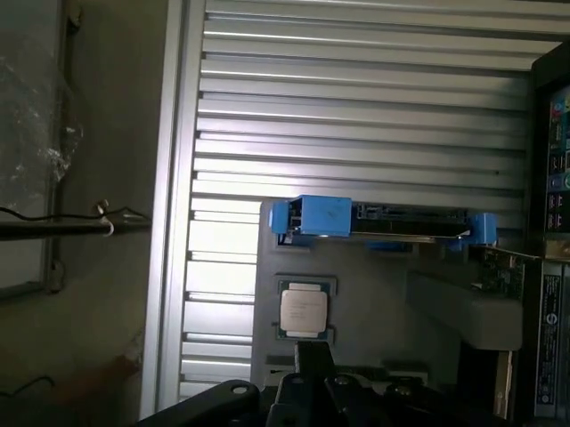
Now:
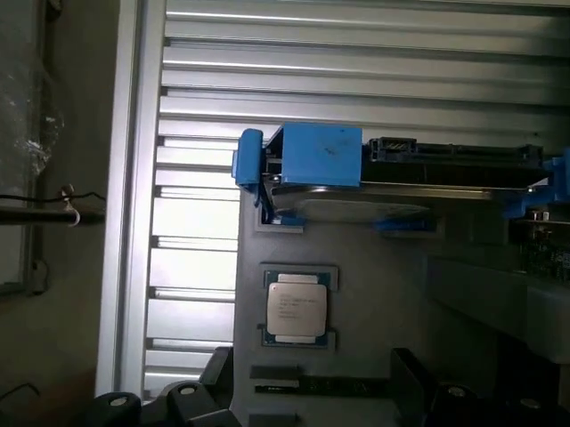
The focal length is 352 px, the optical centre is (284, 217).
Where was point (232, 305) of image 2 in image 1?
[251, 307]
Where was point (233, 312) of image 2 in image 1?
[253, 312]
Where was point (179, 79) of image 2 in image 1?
[210, 125]
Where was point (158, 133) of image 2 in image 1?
[193, 169]
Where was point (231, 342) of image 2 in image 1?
[250, 337]
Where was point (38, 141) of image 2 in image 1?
[59, 150]
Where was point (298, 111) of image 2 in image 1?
[306, 152]
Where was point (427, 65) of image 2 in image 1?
[410, 115]
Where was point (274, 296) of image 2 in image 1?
[286, 300]
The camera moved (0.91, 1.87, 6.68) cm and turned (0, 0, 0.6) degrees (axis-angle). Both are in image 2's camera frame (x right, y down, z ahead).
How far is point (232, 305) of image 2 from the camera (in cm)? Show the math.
Match in image 1: (251, 307)
Lens distortion: small
With the camera's turn undone = (251, 307) rotated by (0, 0, -0.6) degrees = (252, 307)
Disparity in x = 252 - 232 = 20 px
Pixels from centre = 252 - 284 = -32 px
Depth = (focal length × move right - pixels from centre × move ahead) / disparity = (352 × 0.91 - (-32) × 6.68) / 20 = (320.32 - (-213.76)) / 20 = 534.08 / 20 = 26.7 cm
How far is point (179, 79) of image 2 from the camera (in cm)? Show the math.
Match in image 1: (210, 125)
Lens distortion: small
With the camera's turn undone = (210, 125) rotated by (0, 0, -0.6) degrees = (209, 126)
Disparity in y = 126 - 79 = 47 px
Pixels from centre = 126 - 217 = -91 px
Depth = (focal length × move down - pixels from centre × move ahead) / disparity = (352 × 1.87 - (-91) × 6.68) / 47 = (658.24 - (-607.88)) / 47 = 1266.12 / 47 = 26.9 cm
